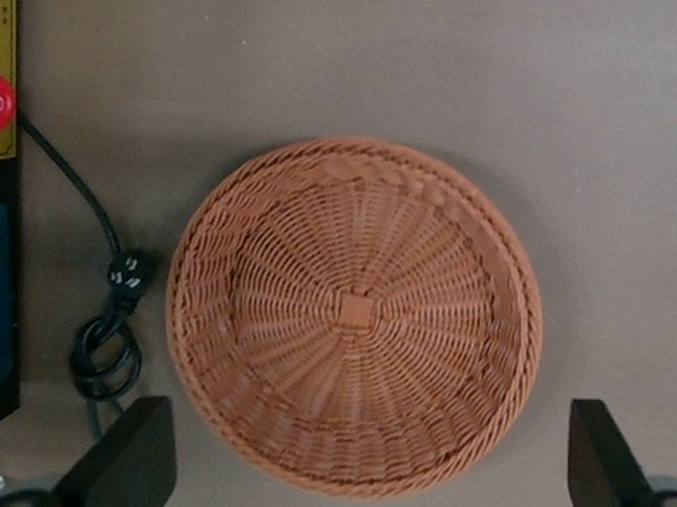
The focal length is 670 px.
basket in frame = 1
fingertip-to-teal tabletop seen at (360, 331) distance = No teal tabletop in this image
